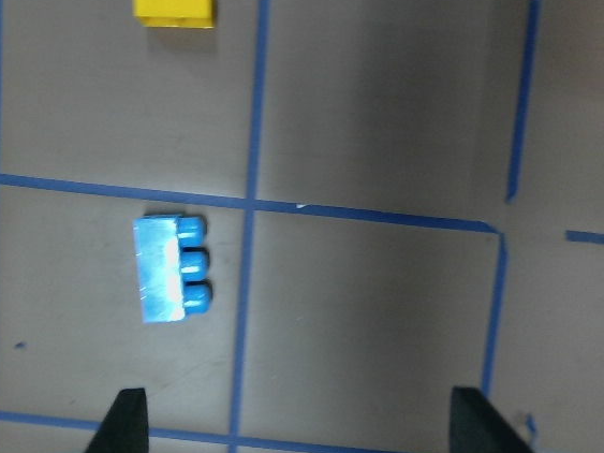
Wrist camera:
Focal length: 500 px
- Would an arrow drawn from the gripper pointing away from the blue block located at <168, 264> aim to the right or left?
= right
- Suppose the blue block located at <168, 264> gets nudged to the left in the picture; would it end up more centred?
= no
